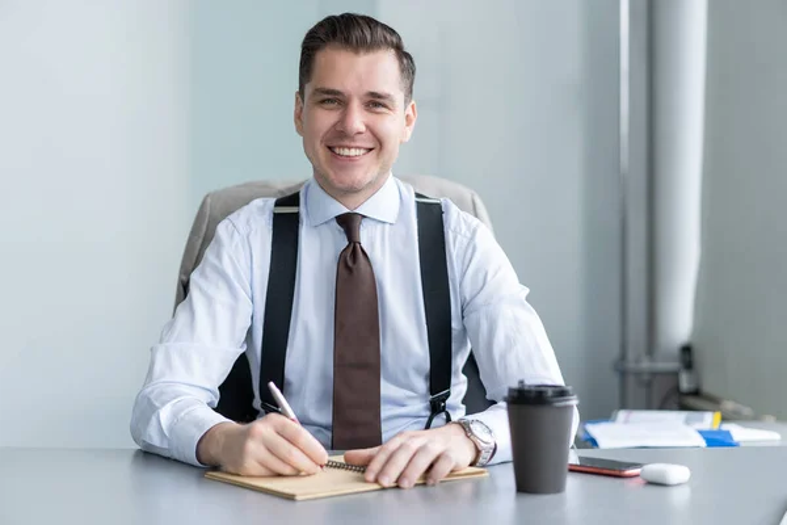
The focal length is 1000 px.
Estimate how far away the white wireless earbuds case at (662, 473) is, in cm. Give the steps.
Edge pixels: (640, 471), (690, 477)
Physical size ≈ 5.7 cm
Size in pixels = √((690 − 640)² + (477 − 471)²) = 50 px
Distance from the camera = focal length × physical size ÷ size in pixels = 1000 × 5.7 ÷ 50 = 114.0 cm
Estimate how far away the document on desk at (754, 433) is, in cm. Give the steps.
Edge pixels: (721, 427), (781, 439)
Physical size ≈ 11.2 cm
Size in pixels = √((781 − 721)² + (439 − 427)²) = 61 px
Distance from the camera = focal length × physical size ÷ size in pixels = 1000 × 11.2 ÷ 61 = 183.6 cm
